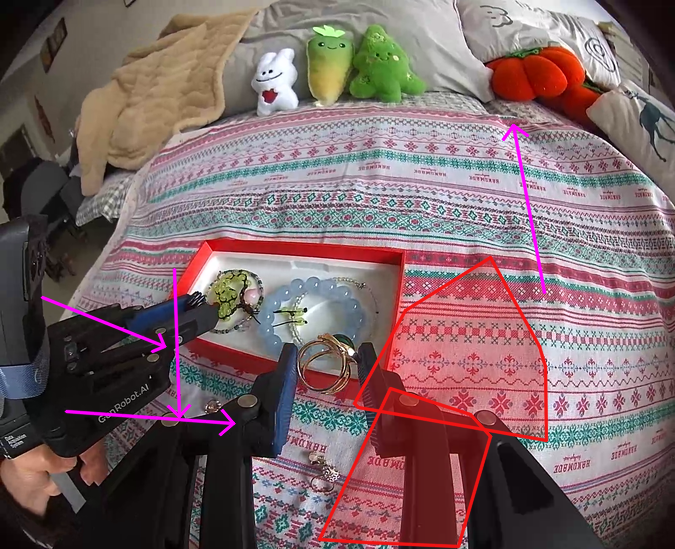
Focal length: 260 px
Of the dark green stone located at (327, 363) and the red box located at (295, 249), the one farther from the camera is the red box.
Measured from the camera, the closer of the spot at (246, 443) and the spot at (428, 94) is the spot at (246, 443).
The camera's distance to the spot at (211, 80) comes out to 54.1cm.
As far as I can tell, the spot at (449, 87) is 47.1cm from the camera.
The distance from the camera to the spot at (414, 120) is 32.1cm.
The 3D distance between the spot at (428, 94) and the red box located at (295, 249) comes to 59.6cm.
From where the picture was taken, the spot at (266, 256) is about 21.1cm away.
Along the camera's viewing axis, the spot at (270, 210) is 29.5cm out.
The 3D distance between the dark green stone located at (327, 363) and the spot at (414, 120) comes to 36.8cm.
